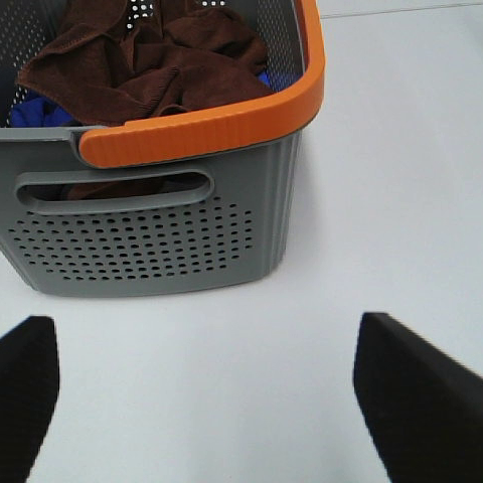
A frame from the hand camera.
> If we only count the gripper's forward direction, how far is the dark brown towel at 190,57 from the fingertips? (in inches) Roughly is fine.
Approximately 16 inches
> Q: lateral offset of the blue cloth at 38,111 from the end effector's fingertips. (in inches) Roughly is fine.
Left by 6 inches
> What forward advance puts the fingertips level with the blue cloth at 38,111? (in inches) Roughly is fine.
Approximately 14 inches
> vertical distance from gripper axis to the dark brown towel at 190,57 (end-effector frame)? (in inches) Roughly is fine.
Up by 2 inches
